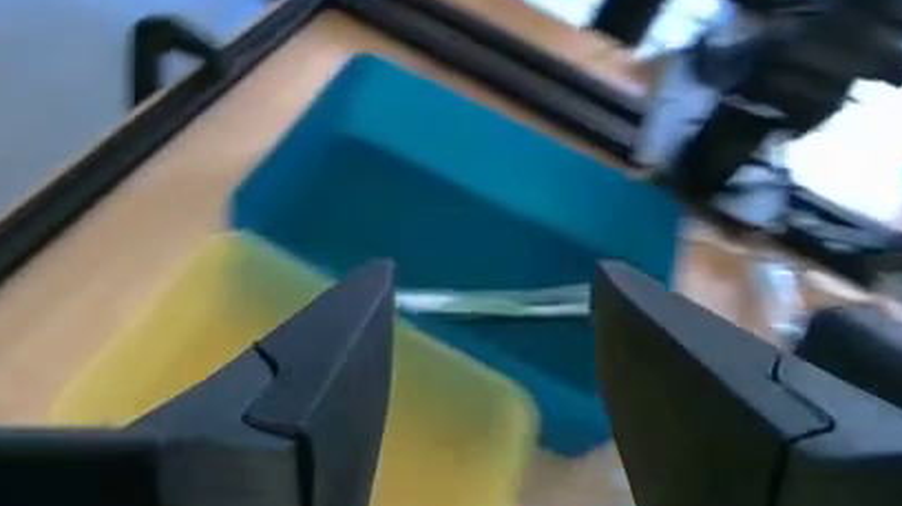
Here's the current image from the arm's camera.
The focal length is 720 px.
Prompt: Does the teal bin at (405, 177) fall outside a 20 cm radius around the gripper's fingertips? Reply YES or NO.
Response: YES

Prompt: Which vertical direction in the frame gets the teal bin at (405, 177) over to the yellow bin at (458, 436)?
Response: down

